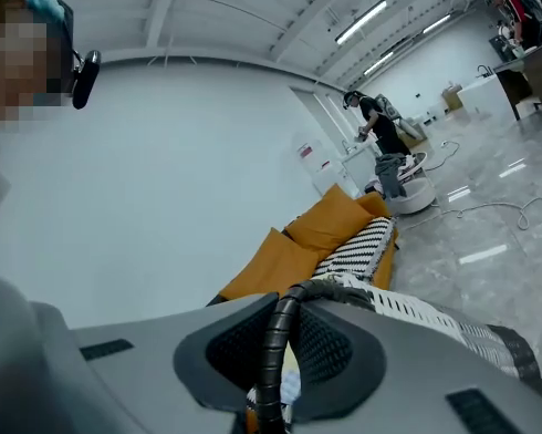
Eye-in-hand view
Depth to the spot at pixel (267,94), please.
194.7 cm from the camera.
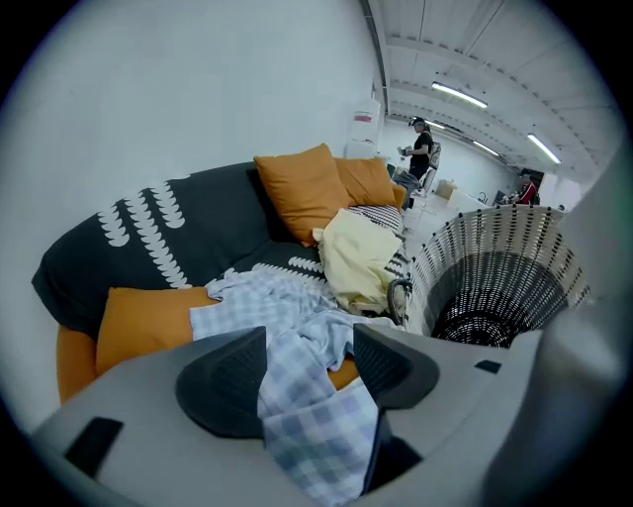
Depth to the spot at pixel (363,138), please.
125.5 cm from the camera.
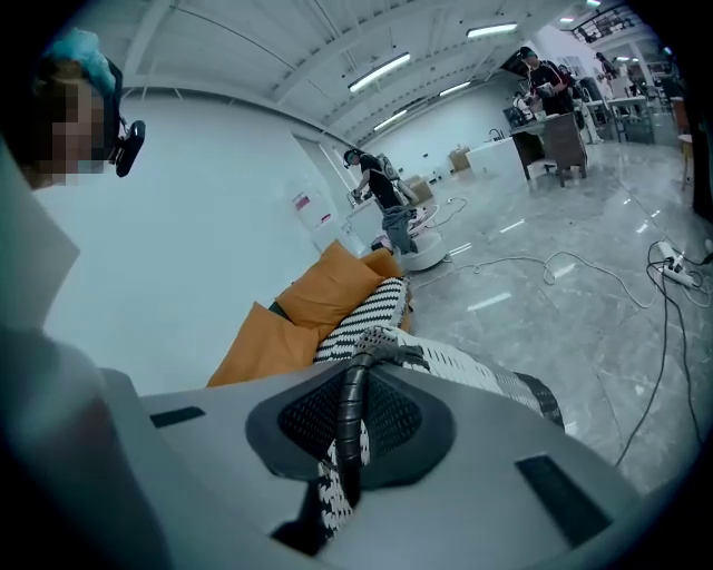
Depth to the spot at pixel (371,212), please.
208.8 cm from the camera.
